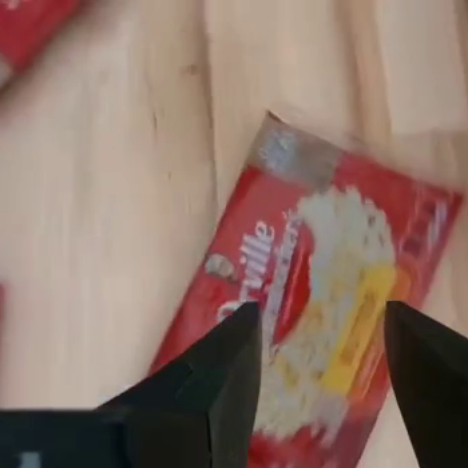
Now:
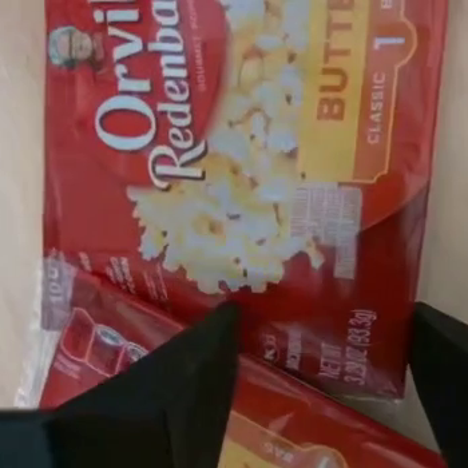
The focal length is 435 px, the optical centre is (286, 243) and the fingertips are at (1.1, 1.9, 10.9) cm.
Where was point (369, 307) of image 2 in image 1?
[334, 462]
